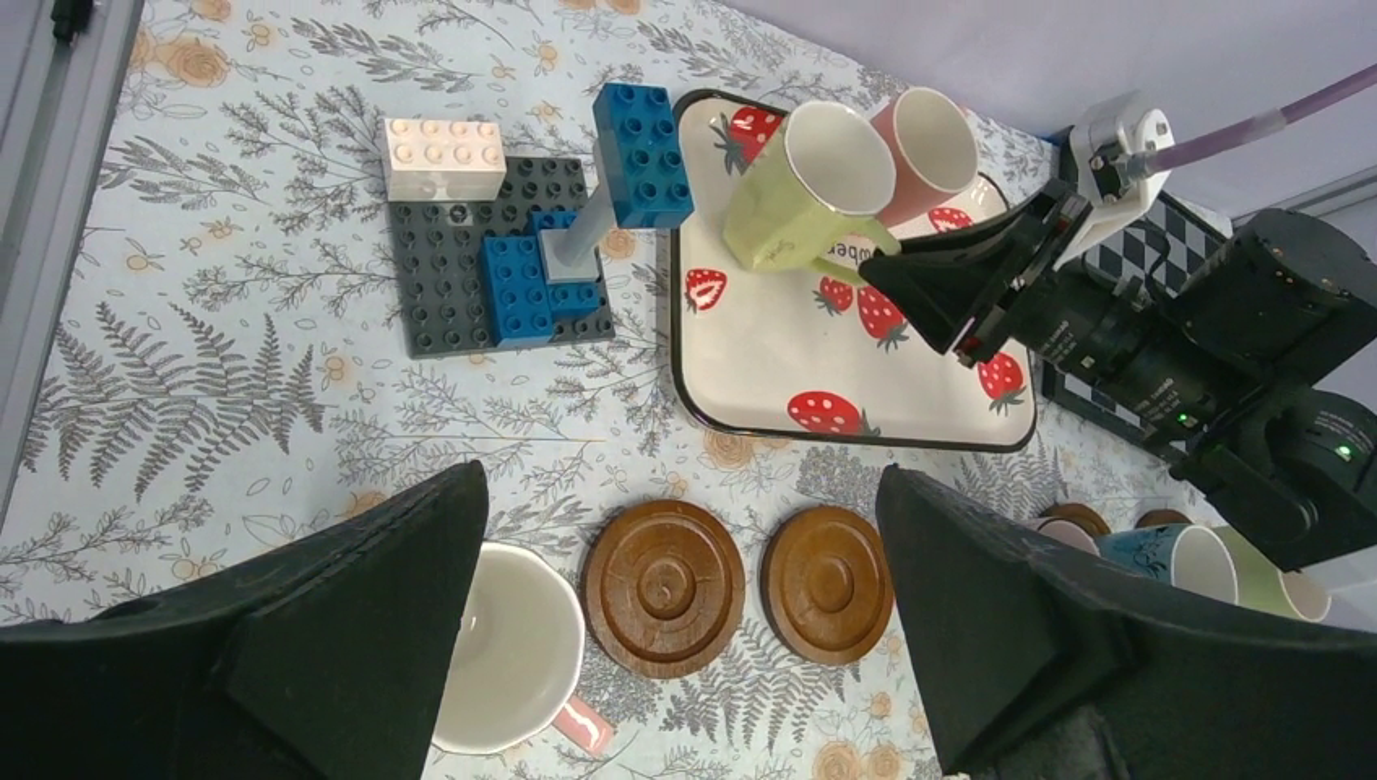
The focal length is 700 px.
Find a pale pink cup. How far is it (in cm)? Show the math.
Pixel: (919, 122)
Opposite edges: (922, 87), (929, 208)
Size in the image = sqrt((929 - 922)^2 + (208 - 87)^2) = 121 px
Actual size: about 9.0 cm
Distance = focal length * actual size / size in the image = 700 * 9.0 / 121 = 52.1 cm
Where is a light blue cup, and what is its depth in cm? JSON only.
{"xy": [1173, 553], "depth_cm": 50.6}
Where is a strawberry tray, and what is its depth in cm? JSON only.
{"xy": [806, 364], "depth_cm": 53.4}
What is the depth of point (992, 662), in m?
0.10
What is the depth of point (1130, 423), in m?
0.67
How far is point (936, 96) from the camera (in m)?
0.51
